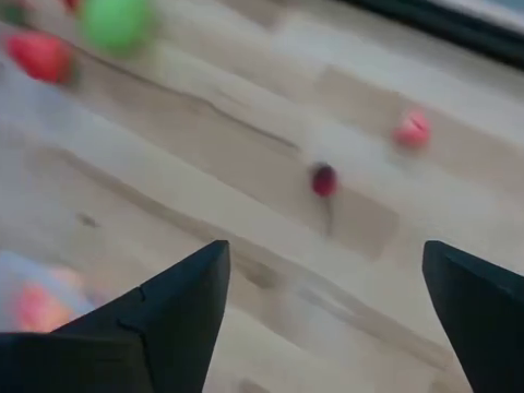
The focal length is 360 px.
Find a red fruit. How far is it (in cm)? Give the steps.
Position in the image: (40, 54)
Edges: (32, 76), (45, 33)
Size in the image = sqrt((45 - 32)^2 + (76 - 33)^2) = 45 px
Actual size ≈ 4.0 cm
Distance from the camera = focal length * actual size / size in the image = 360 * 4.0 / 45 = 32.0 cm
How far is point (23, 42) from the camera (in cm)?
31.2
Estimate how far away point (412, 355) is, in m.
0.268
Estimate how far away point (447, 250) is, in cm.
9.8
